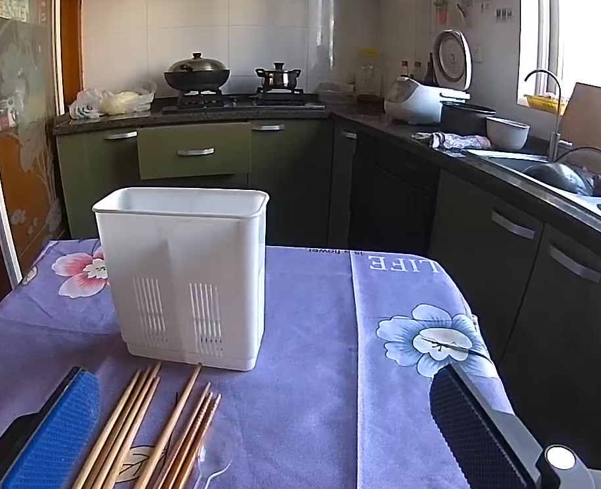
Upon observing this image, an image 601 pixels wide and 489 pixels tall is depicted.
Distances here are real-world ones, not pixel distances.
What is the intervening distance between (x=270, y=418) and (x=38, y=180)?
1.538 meters

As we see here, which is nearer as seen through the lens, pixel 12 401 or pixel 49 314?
pixel 12 401

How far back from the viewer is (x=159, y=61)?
6.464 feet

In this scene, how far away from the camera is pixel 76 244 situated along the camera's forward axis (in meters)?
0.600

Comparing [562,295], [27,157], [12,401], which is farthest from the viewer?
[27,157]

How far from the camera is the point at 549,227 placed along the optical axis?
65.9 centimetres

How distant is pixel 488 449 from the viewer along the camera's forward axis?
7.6 cm

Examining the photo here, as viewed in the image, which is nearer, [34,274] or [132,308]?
[132,308]

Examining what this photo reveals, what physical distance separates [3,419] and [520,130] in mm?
1342

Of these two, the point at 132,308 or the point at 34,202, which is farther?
the point at 34,202

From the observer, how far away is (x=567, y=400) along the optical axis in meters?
0.598

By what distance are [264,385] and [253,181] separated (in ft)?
5.022

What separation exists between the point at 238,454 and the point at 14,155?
1.415m

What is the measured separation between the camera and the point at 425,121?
143.1 cm

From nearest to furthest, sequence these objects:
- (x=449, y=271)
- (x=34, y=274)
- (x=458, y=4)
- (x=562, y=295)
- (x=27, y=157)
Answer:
(x=34, y=274) < (x=562, y=295) < (x=449, y=271) < (x=27, y=157) < (x=458, y=4)

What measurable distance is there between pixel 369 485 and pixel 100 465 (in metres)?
0.200

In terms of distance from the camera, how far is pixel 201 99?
1850mm

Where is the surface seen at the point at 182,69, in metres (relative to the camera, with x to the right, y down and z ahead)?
(-0.539, -0.831, 1.735)

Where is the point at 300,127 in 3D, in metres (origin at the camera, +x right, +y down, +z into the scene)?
(0.006, -0.519, 1.761)

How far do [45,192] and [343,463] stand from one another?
167.7cm

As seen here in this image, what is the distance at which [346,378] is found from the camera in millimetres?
362

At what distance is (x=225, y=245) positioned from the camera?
0.304 m

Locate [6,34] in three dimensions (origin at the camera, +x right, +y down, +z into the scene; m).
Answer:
(-1.009, -0.767, 1.015)
